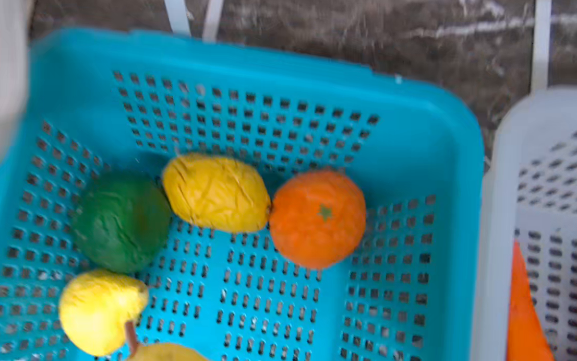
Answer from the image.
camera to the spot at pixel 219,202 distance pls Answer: approximately 0.231 metres
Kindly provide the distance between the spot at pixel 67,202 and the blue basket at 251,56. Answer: approximately 0.150 metres
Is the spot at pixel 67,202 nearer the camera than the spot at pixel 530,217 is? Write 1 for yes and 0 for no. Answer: 1
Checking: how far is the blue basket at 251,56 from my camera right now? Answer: approximately 0.206 metres
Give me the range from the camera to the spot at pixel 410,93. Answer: approximately 0.215 metres
